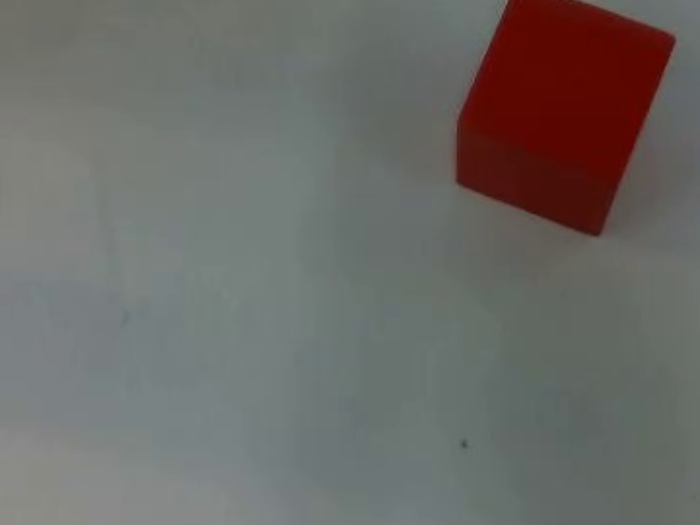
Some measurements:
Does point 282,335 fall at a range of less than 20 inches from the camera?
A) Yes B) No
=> A
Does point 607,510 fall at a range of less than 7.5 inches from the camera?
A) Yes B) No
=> B
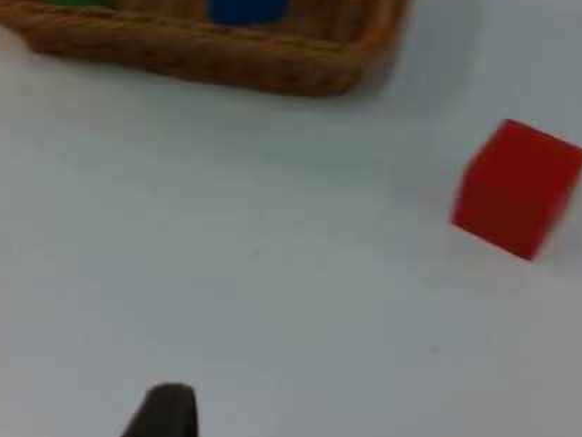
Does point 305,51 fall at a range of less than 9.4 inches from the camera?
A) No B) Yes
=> A
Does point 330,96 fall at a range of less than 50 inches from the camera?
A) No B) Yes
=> B
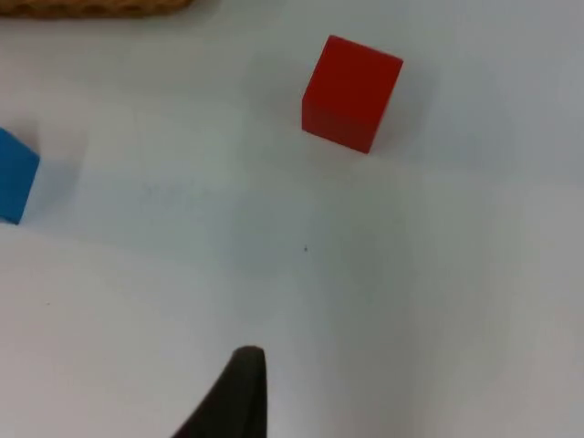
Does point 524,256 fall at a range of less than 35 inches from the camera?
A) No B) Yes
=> B
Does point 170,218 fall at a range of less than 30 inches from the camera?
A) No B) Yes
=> B
